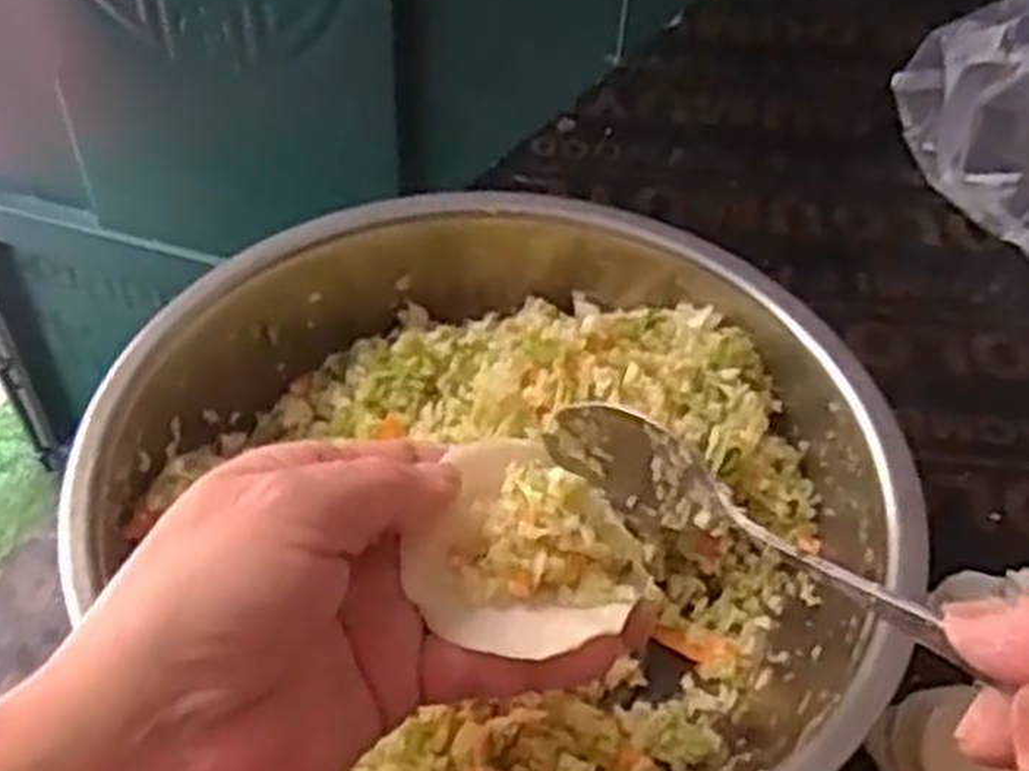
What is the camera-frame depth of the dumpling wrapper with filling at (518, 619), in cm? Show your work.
Edges: (406, 596), (635, 597)
Physical size parallel to the image plane ≈ 6.0 cm
Apparent size = √((635 − 406)² + (597 − 596)²) = 229 px
Focal length ≈ 1130 px
Distance from the camera = focal length × physical size ÷ apparent size = 1130 × 6.0 ÷ 229 = 29.6 cm
